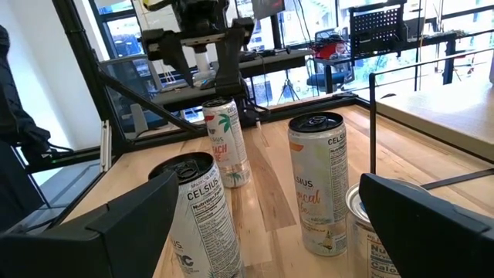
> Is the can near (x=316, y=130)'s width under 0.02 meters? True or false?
false
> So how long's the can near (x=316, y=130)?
Looks like 0.160 meters.
